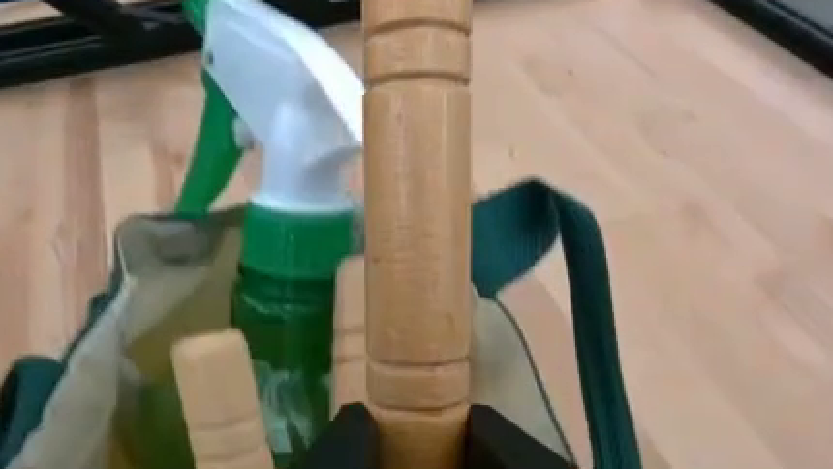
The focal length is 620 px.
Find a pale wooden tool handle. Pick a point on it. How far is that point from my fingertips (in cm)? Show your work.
Where the fingertips would meet: pixel (413, 430), depth ≈ 10.9 cm
Pale wooden tool handle: pixel (432, 212), depth ≈ 9.4 cm
Forward = object depth − fingertip depth = 9.4 − 10.9 = -1.5 cm
Right of the fingertips ≈ 0.2 cm
Down from the fingertips ≈ -3.5 cm
Total distance = √(forward² + right² + down²) = √((-1.5)² + 0.2² + (-3.5)²) = 3.8 cm
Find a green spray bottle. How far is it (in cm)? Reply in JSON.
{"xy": [281, 86], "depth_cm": 16.2}
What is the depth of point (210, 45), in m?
0.181
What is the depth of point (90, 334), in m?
0.148
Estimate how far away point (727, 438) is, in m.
0.285
